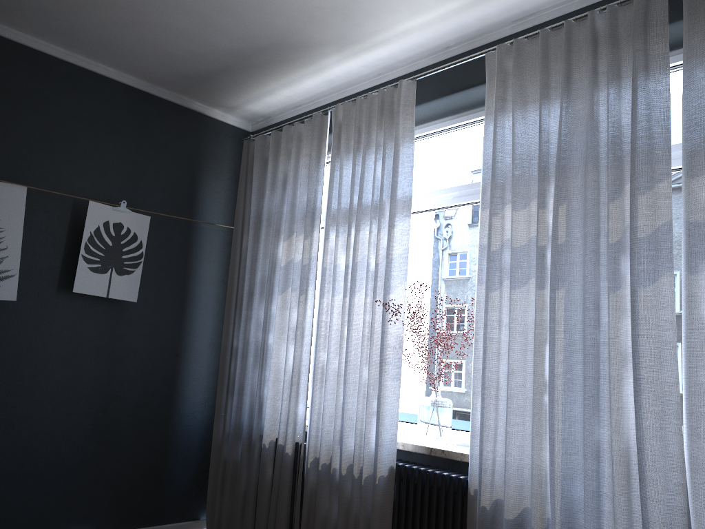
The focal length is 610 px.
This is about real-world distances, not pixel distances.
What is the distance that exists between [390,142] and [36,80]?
216 centimetres

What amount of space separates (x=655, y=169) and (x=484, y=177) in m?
0.78

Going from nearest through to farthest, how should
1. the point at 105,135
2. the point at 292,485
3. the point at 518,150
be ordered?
the point at 518,150, the point at 292,485, the point at 105,135

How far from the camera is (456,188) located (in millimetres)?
3473

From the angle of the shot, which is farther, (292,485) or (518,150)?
(292,485)

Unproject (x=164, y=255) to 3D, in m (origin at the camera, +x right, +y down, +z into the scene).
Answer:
(-1.28, -0.13, 4.18)

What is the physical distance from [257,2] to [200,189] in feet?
5.34

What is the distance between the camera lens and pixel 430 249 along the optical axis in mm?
3572

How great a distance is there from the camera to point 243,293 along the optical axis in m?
4.24

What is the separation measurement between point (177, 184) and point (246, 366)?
1.36 meters

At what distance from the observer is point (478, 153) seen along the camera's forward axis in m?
3.43

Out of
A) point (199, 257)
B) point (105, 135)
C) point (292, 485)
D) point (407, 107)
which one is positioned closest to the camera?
point (407, 107)

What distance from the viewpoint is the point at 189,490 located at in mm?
4208

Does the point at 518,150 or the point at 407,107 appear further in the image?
the point at 407,107

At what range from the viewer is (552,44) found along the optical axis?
9.04 feet

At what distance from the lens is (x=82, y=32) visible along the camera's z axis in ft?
11.6

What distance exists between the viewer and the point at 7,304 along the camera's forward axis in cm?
347

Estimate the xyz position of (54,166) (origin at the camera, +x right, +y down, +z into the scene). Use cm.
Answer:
(-181, -65, 370)

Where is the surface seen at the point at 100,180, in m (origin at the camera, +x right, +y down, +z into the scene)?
(-1.61, -0.60, 3.89)

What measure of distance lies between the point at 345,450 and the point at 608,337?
1506mm

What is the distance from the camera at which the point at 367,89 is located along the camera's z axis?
3864 mm

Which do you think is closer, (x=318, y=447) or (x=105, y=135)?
(x=318, y=447)

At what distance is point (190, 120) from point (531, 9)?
8.09 ft
